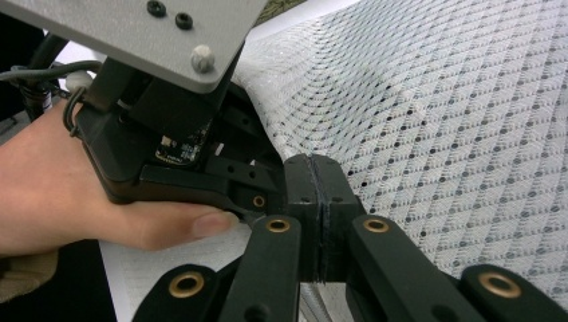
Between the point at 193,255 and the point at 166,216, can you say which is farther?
the point at 193,255

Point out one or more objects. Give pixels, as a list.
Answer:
- mesh (454,121)

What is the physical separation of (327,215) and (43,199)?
0.335 ft

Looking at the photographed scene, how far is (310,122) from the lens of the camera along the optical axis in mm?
159

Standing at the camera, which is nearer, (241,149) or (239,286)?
(239,286)

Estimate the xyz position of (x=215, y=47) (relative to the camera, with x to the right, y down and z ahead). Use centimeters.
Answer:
(-1.4, -2.4, 6.1)

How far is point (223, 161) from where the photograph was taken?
0.351 feet

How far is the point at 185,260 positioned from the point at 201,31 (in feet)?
0.517

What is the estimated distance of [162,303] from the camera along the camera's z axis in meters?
0.063

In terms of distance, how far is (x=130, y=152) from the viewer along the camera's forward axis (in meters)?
0.087

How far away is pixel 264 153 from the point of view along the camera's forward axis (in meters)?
0.155

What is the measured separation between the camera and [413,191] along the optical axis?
0.449ft

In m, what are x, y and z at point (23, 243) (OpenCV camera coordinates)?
(-0.114, 0.036, 0.127)

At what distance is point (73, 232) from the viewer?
113 mm

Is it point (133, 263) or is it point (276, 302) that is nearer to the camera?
point (276, 302)

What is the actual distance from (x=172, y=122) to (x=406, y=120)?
0.115 m

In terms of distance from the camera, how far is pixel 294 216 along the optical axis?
9.5 cm

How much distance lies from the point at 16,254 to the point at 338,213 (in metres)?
0.164
